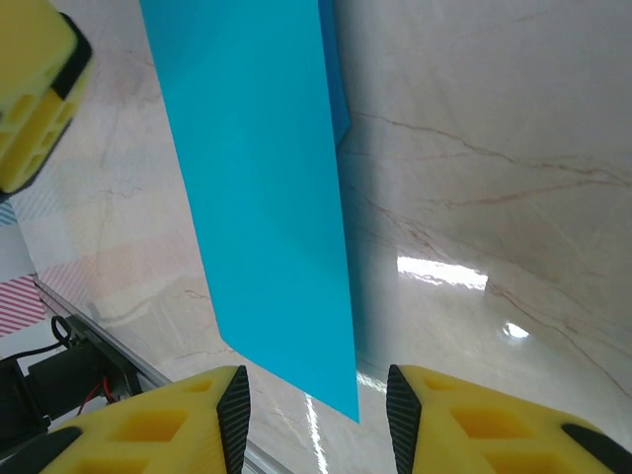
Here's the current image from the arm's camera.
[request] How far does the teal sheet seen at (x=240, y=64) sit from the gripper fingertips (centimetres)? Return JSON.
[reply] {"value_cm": 10}
